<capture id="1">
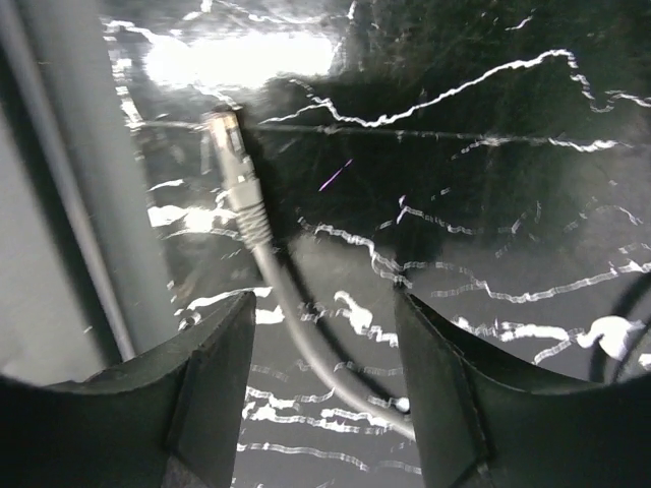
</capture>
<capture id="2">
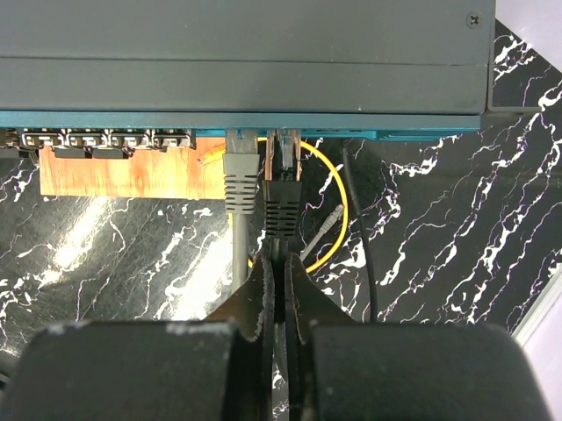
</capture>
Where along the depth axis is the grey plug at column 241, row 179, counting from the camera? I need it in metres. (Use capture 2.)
0.125 m
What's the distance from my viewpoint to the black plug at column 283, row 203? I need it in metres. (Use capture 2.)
0.131 m
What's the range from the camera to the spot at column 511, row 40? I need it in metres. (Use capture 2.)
0.443 m
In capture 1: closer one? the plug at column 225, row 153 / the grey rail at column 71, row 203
the plug
